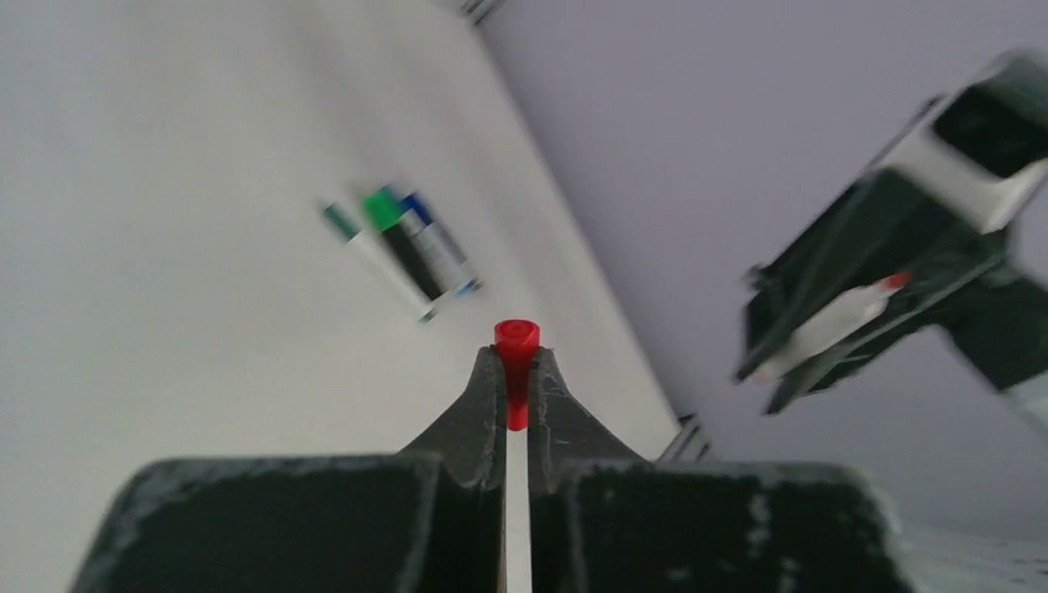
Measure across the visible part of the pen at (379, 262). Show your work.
Real span: about 12.4 cm
Opposite edges: (327, 204), (430, 318)
Apparent span = sqrt((430 - 327)^2 + (318 - 204)^2) = 154 px
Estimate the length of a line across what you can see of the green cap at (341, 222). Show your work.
Real span: about 3.2 cm
Opposite edges: (326, 206), (354, 236)
Apparent span = sqrt((354 - 326)^2 + (236 - 206)^2) = 41 px
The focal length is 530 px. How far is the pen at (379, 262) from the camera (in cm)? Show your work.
Distance from the camera = focal length * real span / apparent span = 530 * 12.4 / 154 = 42.7 cm
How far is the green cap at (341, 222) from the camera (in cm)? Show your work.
Distance from the camera = focal length * real span / apparent span = 530 * 3.2 / 41 = 41.4 cm
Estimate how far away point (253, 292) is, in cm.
34.6
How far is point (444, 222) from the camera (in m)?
0.537
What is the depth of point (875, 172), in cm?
25.1
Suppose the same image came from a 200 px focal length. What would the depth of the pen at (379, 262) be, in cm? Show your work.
Distance from the camera = focal length * real span / apparent span = 200 * 12.4 / 154 = 16.1 cm
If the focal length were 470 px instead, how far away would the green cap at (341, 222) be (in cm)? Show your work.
Distance from the camera = focal length * real span / apparent span = 470 * 3.2 / 41 = 36.7 cm
